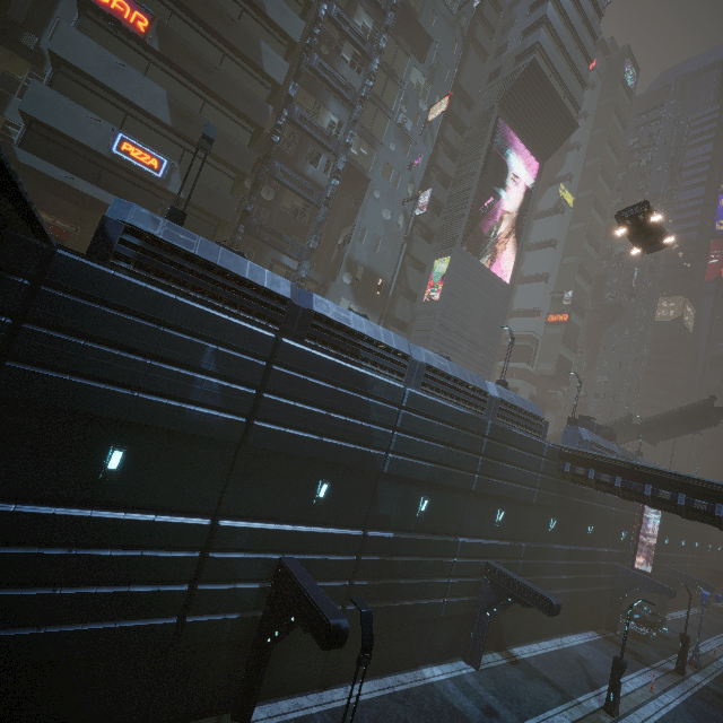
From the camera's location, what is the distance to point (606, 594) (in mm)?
28000

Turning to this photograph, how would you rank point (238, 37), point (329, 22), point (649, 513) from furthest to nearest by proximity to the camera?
point (649, 513) → point (329, 22) → point (238, 37)

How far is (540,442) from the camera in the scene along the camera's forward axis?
2136 cm

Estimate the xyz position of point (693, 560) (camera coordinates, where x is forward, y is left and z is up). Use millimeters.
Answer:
(41594, -38149, -22942)

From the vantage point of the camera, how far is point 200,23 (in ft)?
61.8

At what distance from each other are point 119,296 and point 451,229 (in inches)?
1197

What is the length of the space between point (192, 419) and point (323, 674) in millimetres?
11319

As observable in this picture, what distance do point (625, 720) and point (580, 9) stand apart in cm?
5770

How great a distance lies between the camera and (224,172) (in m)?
19.9

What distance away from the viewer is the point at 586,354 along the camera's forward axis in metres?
70.5

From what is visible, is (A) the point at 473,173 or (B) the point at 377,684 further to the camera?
(A) the point at 473,173

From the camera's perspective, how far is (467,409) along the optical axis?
711 inches

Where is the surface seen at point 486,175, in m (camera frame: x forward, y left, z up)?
(48.06, -16.60, 24.71)

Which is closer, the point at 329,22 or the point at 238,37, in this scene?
the point at 238,37

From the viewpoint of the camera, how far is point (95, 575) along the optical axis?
30.7ft

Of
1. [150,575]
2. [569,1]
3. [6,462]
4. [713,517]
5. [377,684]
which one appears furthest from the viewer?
[569,1]

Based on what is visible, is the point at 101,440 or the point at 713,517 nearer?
the point at 101,440

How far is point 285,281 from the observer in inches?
507

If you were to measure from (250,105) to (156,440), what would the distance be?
1935cm

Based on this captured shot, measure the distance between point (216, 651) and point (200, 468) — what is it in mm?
5973

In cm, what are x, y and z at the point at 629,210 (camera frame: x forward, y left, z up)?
(1955, -1451, 815)

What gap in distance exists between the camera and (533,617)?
22.4 m

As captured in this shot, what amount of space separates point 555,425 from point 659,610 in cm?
3803
